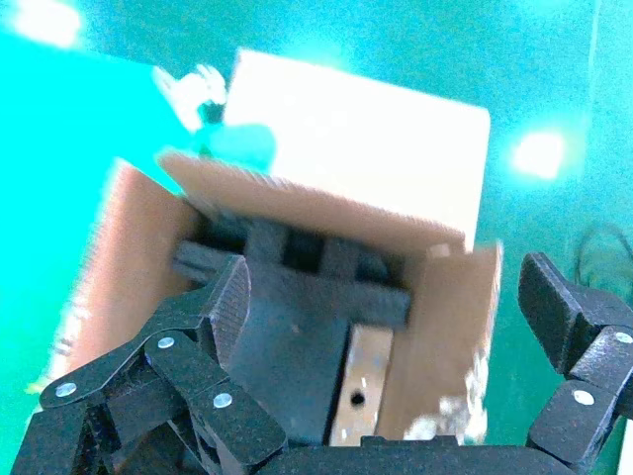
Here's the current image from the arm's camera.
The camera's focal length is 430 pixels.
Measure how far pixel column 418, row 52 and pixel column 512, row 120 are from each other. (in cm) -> About 13.5 cm, straight-line.
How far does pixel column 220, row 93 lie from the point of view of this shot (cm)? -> 47.3 cm.
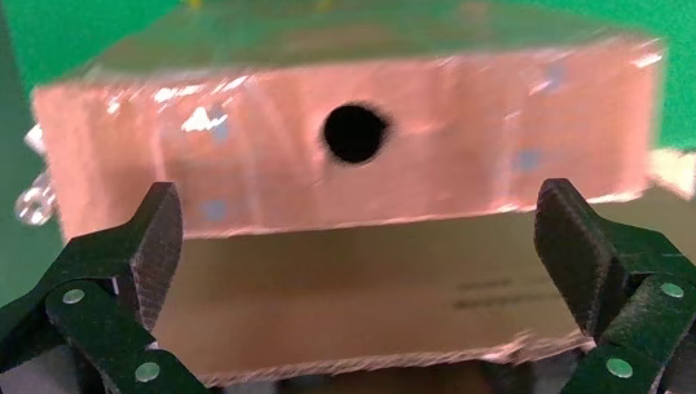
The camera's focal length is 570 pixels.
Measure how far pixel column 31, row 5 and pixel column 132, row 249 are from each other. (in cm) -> About 30.5 cm, straight-line.
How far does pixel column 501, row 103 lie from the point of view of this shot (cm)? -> 16.3 cm.
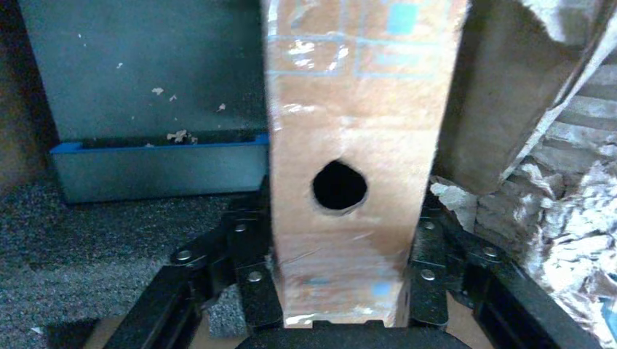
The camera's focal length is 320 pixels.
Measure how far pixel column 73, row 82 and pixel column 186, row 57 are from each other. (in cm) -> About 7.8 cm, straight-line.
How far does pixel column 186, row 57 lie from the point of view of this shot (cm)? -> 22.0 cm.
